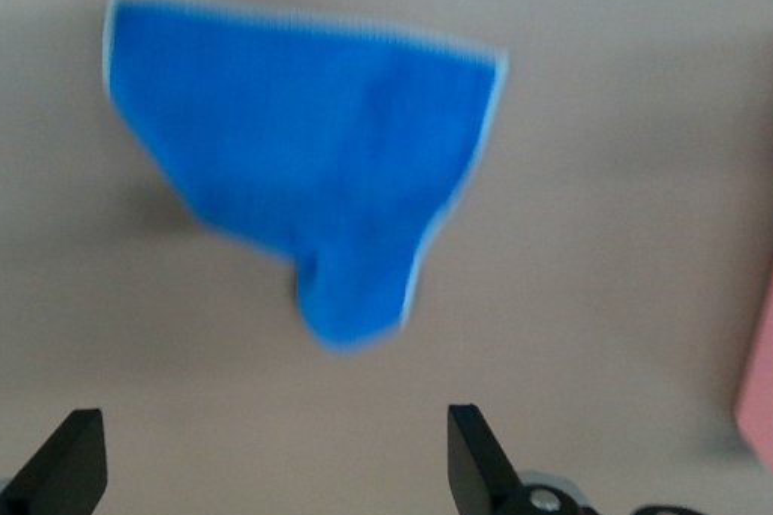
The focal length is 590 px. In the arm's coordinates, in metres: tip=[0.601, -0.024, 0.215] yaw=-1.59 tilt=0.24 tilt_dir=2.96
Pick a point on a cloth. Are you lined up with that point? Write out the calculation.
Cloth: pixel (299, 164)
Going straight down, the gripper lands at: (308, 177)
Error right in the picture ≈ -0.006 m
Error up in the picture ≈ 0.009 m
Picture right, in the arm's axes = (cos(yaw), sin(yaw)) = (cos(-1.59), sin(-1.59)) = (-0.019, -1.000)
Picture up, in the arm's axes = (-sin(yaw), cos(yaw)) = (1.000, -0.019)
Move = error right × picture right + error up × picture up = -0.006 × (-0.019, -1.000) + 0.009 × (1.000, -0.019) = (0.009, 0.006) m
Target = tip + move = (0.601, -0.024) + (0.009, 0.006) = (0.610, -0.018) m
Length of the move = √(0.009² + 0.006²) = 0.011 m
Lined up (within 0.02 m)? 0.011 < 0.02, so yes
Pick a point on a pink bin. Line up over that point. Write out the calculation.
Pink bin: pixel (772, 365)
Going straight down, the gripper lands at: (308, 177)
Error right in the picture ≈ 0.314 m
Error up in the picture ≈ -0.132 m
Picture right, in the arm's axes = (cos(yaw), sin(yaw)) = (cos(-1.59), sin(-1.59)) = (-0.019, -1.000)
Picture up, in the arm's axes = (-sin(yaw), cos(yaw)) = (1.000, -0.019)
Move = error right × picture right + error up × picture up = 0.314 × (-0.019, -1.000) + (-0.132) × (1.000, -0.019) = (-0.138, -0.311) m
Target = tip + move = (0.601, -0.024) + (-0.138, -0.311) = (0.463, -0.335) m
Length of the move = √((-0.138)² + (-0.311)²) = 0.340 m
Lined up already (within 0.02 m)? 0.340 ≥ 0.02, so no
